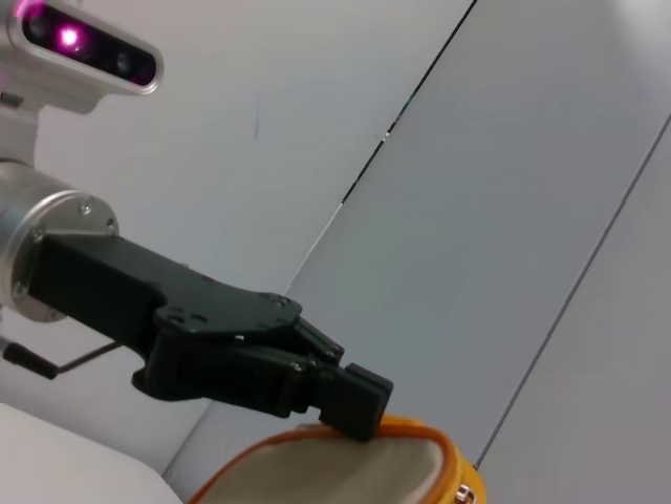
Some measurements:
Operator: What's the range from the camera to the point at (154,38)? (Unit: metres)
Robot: 0.710
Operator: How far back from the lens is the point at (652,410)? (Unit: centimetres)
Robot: 51.0
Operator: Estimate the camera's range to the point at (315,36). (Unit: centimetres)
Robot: 82.0
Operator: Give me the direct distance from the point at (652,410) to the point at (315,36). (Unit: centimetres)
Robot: 58.2
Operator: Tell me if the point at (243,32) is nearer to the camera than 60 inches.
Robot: Yes.
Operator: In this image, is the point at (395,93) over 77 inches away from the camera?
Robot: No.
